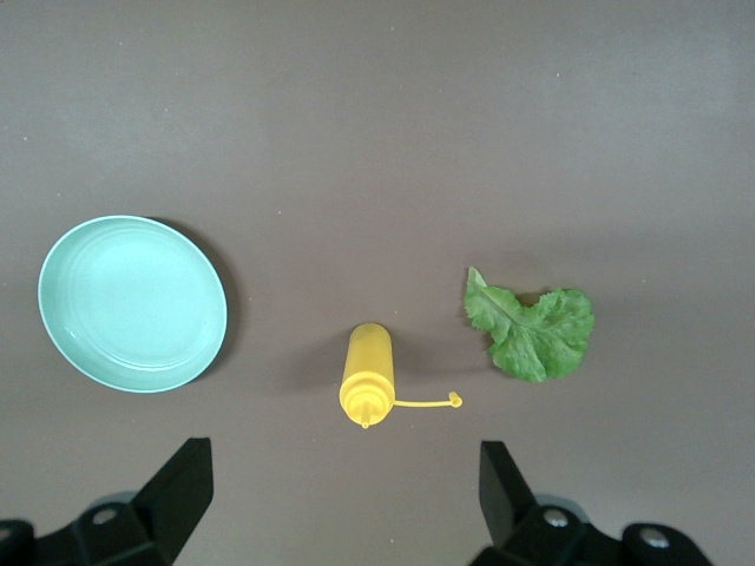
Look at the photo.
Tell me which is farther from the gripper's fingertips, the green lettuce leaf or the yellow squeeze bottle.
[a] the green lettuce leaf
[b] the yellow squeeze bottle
a

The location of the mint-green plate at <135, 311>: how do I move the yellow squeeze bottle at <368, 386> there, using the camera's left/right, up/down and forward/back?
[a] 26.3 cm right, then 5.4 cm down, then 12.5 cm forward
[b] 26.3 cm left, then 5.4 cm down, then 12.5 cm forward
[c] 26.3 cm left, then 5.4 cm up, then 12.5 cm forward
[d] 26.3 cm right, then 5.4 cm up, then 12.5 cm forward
c

